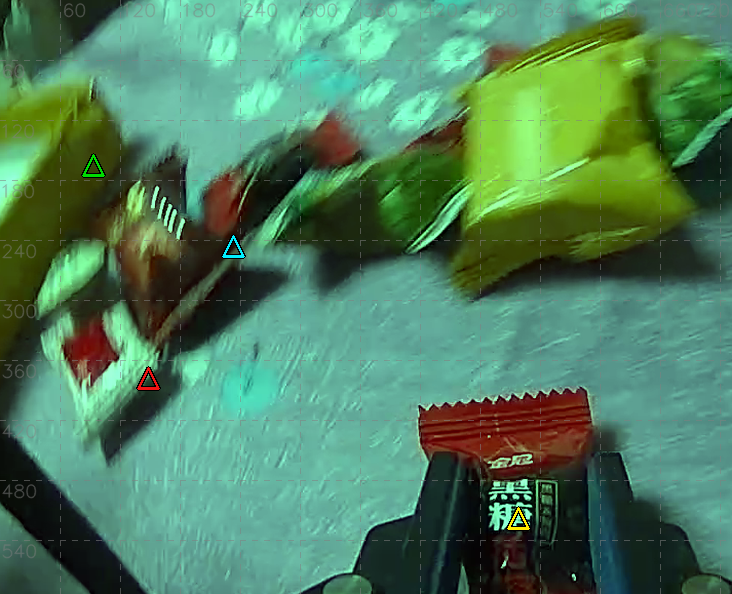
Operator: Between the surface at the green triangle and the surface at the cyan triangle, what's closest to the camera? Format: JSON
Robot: {"estimate": "surface at the cyan triangle"}
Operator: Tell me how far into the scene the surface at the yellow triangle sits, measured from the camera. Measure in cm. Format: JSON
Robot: {"estimate_cm": 11.0}
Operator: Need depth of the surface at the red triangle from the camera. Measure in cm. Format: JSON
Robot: {"estimate_cm": 19.5}
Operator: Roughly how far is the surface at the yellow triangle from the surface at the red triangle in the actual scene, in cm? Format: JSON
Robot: {"estimate_cm": 13.1}
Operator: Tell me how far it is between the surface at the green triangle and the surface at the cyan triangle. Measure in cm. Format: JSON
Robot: {"estimate_cm": 13.0}
